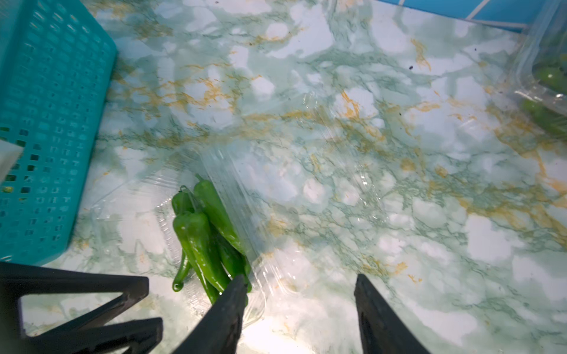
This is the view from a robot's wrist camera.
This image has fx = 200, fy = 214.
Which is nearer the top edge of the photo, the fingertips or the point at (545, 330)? The fingertips
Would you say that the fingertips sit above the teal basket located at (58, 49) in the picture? No
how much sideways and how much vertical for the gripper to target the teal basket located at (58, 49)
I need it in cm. 25.1 cm to the left, then 10.4 cm up
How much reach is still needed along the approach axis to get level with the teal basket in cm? Roughly 17.6 cm
